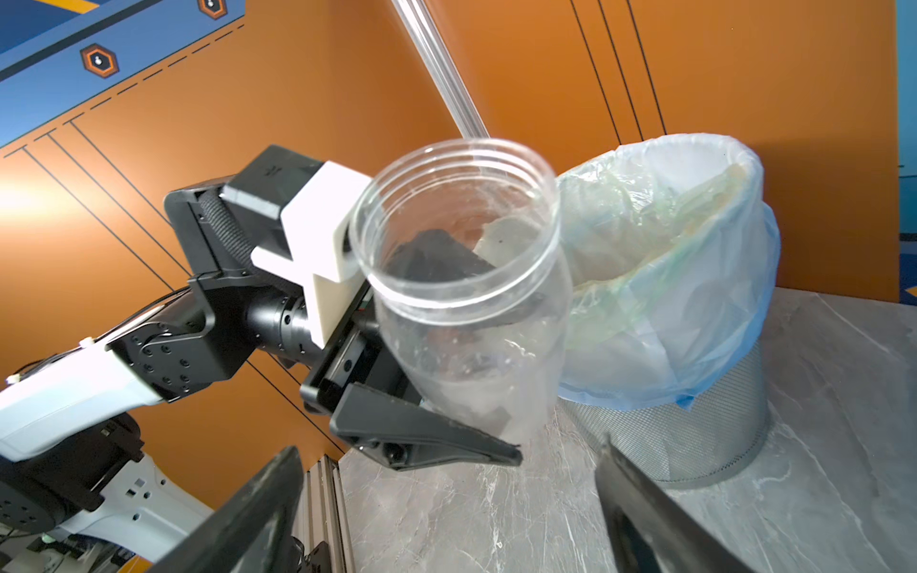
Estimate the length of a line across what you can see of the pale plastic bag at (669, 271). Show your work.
Physical span ≈ 24.6 cm
Edge pixels: (668, 136), (670, 402)
Span in the image = √((670 - 668)² + (402 - 136)²) = 266 px
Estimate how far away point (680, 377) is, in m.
0.248
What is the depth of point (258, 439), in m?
0.697
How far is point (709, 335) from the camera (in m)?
0.240
